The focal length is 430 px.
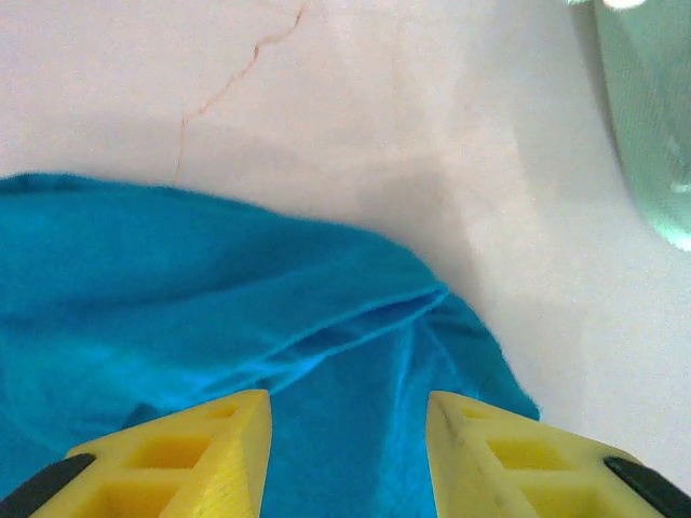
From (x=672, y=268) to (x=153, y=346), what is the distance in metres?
0.17

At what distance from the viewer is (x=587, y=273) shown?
0.14m

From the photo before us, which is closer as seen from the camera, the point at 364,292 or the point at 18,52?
the point at 364,292

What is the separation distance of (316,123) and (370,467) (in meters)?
0.12

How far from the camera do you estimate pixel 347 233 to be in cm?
13.6

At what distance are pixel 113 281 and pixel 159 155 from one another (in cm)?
4.8

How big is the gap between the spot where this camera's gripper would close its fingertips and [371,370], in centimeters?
4.6

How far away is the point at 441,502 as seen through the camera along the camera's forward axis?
0.08 m

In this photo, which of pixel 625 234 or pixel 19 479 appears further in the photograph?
pixel 19 479

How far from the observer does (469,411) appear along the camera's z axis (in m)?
0.08

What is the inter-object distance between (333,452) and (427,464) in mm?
32

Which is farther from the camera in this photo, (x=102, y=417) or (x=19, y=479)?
(x=19, y=479)

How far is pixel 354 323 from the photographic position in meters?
0.13

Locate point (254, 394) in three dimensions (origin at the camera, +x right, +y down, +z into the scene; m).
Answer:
(-0.018, 0.028, 0.087)

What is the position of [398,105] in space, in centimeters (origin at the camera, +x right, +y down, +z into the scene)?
(1.9, -5.2, 14.2)

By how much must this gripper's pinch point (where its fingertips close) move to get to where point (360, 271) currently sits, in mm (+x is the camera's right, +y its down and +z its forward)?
(4, -30, 35)

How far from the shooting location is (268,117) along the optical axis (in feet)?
0.49

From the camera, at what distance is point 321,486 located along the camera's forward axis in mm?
149

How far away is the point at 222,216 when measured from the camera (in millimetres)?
138

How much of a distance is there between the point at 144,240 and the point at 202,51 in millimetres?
70

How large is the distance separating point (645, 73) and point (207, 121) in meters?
0.14

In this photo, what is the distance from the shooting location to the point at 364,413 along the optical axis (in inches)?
5.62

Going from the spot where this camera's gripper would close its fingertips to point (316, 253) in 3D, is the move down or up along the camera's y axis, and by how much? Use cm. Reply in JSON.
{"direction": "up", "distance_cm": 3.6}

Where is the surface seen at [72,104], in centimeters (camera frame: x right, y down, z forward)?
(-10.1, -5.8, 15.7)

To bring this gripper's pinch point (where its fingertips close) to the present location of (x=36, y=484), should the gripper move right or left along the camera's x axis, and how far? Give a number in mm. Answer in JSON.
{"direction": "left", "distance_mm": 43}
